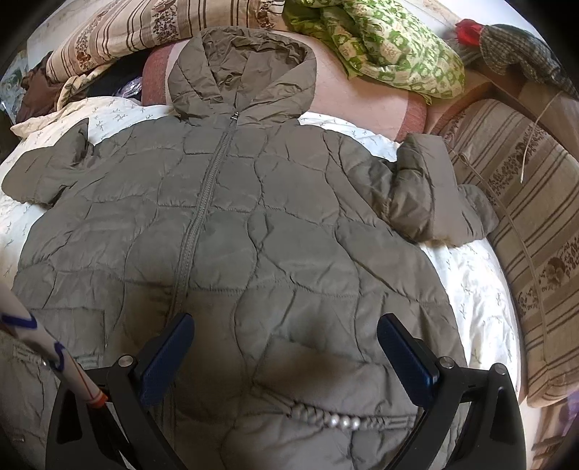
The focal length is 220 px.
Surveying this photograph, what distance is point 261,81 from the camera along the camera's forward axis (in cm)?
35.8

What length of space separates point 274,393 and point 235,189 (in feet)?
0.678

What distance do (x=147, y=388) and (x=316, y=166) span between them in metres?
0.307

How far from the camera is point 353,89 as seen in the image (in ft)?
1.371

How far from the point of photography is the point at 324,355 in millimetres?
144

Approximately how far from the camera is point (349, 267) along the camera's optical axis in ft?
0.643

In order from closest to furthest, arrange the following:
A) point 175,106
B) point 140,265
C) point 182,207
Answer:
point 140,265 → point 182,207 → point 175,106

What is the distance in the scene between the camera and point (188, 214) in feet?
0.679

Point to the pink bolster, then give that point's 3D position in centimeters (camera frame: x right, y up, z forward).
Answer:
(362, 101), at (18.7, 36.1, 43.8)

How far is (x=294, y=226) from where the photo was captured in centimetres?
22.4

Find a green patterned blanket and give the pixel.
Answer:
(391, 54)

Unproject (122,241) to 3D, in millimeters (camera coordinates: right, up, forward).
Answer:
(-156, 6, 169)

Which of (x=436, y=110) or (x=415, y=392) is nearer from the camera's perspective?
(x=415, y=392)

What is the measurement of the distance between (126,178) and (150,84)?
0.390 metres

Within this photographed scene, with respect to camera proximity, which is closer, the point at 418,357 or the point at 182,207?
the point at 418,357

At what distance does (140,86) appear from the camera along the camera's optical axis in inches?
15.51

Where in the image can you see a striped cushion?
(536, 253)

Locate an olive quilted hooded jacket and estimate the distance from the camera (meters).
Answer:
[253,224], 0.215 meters

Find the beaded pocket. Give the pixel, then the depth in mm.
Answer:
(337,421), 116 mm

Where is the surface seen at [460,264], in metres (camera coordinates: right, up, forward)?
(0.280, -0.026, 0.277)

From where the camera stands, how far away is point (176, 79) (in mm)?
270

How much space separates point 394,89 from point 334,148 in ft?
1.076
